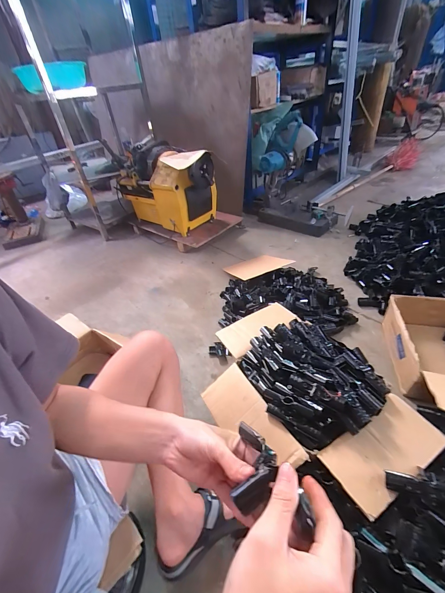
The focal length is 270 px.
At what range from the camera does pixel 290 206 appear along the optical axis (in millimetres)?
1733

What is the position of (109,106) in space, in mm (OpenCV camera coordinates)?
(-744, -1252, 1788)

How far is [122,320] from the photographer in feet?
3.916

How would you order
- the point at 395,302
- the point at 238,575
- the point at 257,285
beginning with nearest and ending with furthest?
the point at 238,575 → the point at 395,302 → the point at 257,285

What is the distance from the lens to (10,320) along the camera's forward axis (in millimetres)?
296

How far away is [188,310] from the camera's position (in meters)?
1.210

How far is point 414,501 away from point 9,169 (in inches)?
92.97

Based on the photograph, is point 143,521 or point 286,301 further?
point 286,301

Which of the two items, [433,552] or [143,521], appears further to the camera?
[143,521]

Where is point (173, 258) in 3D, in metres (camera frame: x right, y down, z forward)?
(-0.276, -0.214, 1.531)

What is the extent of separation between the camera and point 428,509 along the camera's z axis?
0.478 m

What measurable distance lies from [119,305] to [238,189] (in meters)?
1.073

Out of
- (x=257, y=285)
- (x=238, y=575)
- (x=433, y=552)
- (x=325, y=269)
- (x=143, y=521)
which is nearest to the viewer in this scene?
(x=238, y=575)

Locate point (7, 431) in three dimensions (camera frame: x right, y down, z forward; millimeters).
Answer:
(-230, 145, 290)

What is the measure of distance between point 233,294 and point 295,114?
3.436 ft

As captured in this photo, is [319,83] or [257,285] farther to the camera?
[319,83]

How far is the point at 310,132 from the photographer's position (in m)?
1.438

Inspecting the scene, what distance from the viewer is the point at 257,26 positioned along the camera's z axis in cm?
137.4

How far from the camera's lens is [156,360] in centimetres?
61.9

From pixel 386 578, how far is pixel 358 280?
984 mm

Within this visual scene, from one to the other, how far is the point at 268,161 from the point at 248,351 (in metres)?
1.216

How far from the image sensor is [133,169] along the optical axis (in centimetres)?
147.5

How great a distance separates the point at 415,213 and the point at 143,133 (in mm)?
1896
